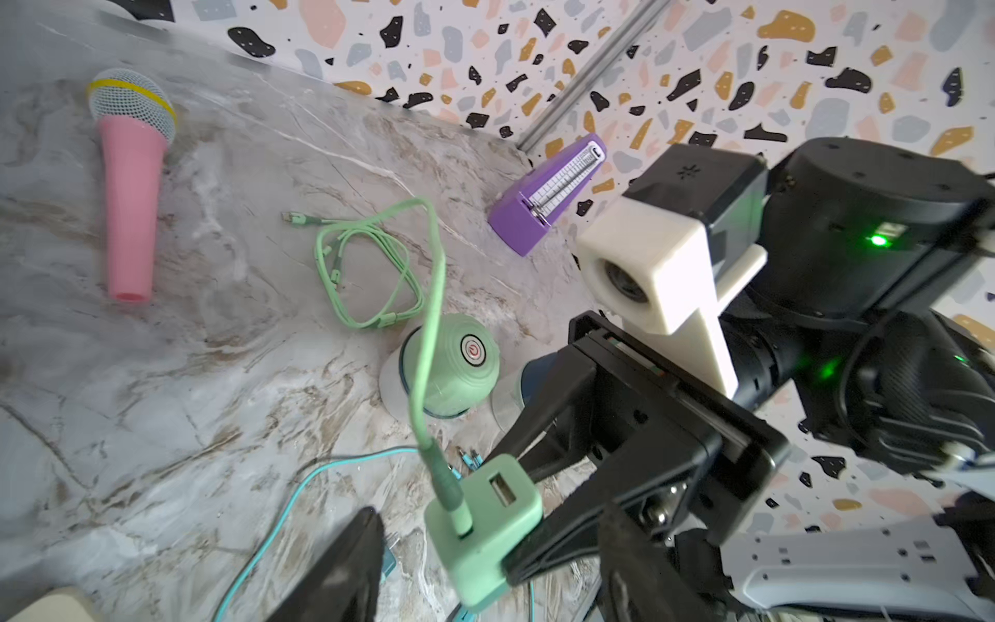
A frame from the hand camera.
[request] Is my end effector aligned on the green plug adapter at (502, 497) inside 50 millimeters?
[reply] yes
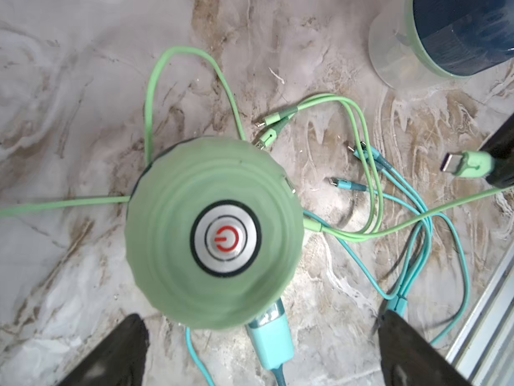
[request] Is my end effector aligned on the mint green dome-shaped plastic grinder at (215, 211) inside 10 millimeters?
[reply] no
